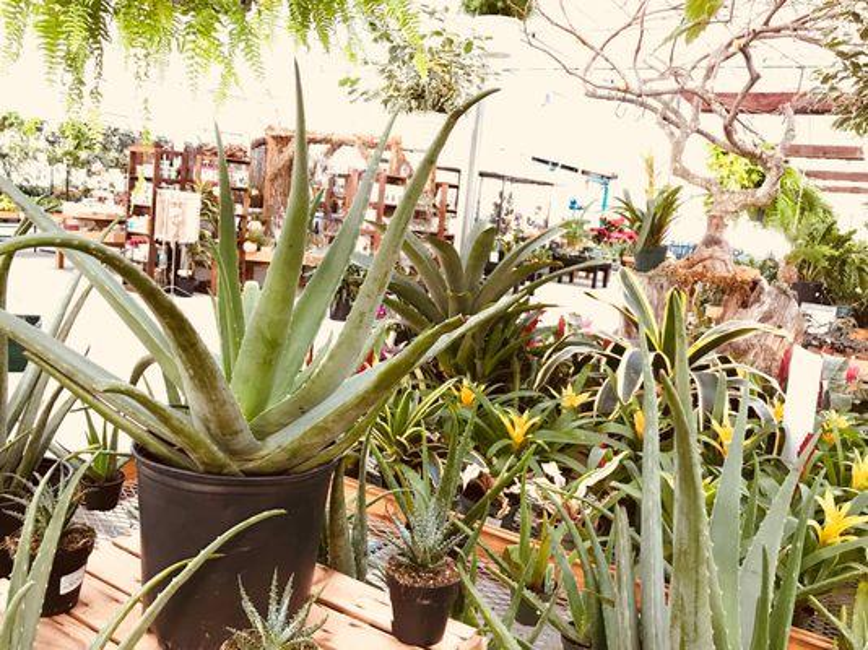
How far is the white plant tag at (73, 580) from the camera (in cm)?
82.9
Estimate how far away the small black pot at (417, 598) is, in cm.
82.4
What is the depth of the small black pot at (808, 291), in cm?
496.1
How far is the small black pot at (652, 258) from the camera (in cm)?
312.9
